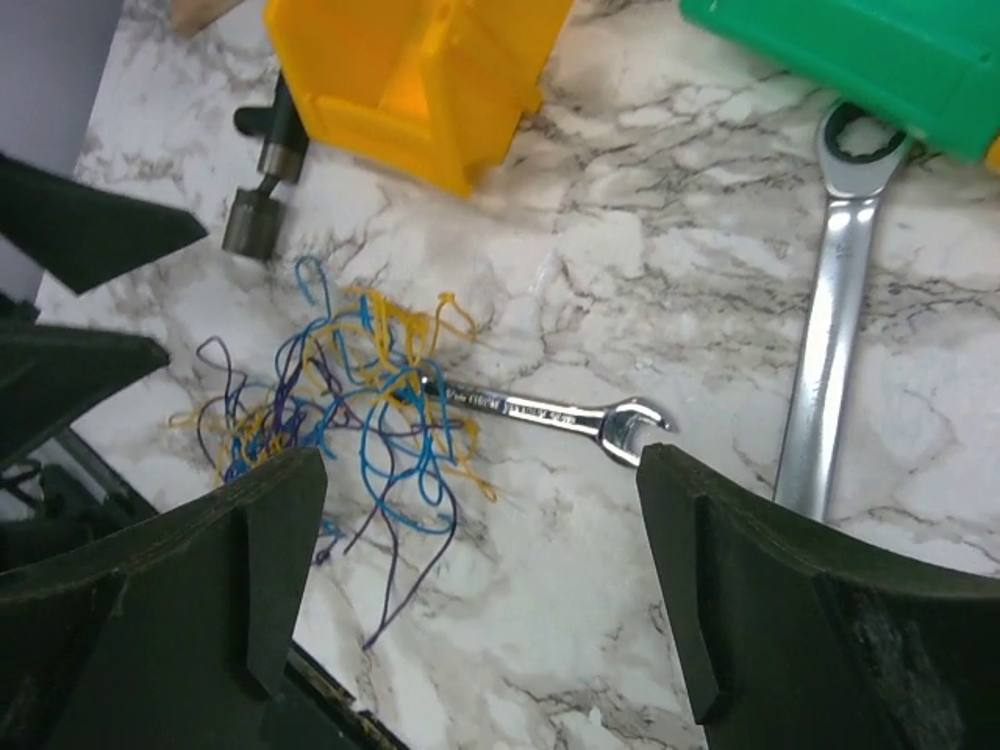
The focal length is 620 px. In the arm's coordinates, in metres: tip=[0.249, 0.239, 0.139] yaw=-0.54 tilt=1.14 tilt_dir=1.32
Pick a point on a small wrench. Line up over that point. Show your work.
Small wrench: pixel (610, 425)
Going straight down, the gripper lands at: (645, 471)
Gap right in the image ≈ -0.013 m
Gap up in the image ≈ 0.019 m
Image right, in the arm's axes = (cos(yaw), sin(yaw)) = (cos(-0.54), sin(-0.54)) = (0.858, -0.514)
Image up, in the arm's axes = (-sin(yaw), cos(yaw)) = (0.514, 0.858)
Move = gap right × image right + gap up × image up = -0.013 × (0.858, -0.514) + 0.019 × (0.514, 0.858) = (-0.001, 0.023) m
Goal = tip + move = (0.249, 0.239) + (-0.001, 0.023) = (0.248, 0.262) m
Distance to move = √((-0.001)² + 0.023²) = 0.023 m
Already lined up (within 0.02 m)? 0.023 ≥ 0.02, so no
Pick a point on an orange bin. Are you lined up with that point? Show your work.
Orange bin: pixel (428, 97)
Going straight down, the gripper lands at: (645, 471)
Gap right in the image ≈ -0.058 m
Gap up in the image ≈ 0.151 m
Image right, in the arm's axes = (cos(yaw), sin(yaw)) = (cos(-0.54), sin(-0.54)) = (0.858, -0.514)
Image up, in the arm's axes = (-sin(yaw), cos(yaw)) = (0.514, 0.858)
Move = gap right × image right + gap up × image up = -0.058 × (0.858, -0.514) + 0.151 × (0.514, 0.858) = (0.028, 0.159) m
Goal = tip + move = (0.249, 0.239) + (0.028, 0.159) = (0.277, 0.398) m
Distance to move = √(0.028² + 0.159²) = 0.161 m
Lined up (within 0.02 m)? 0.161 ≥ 0.02, so no
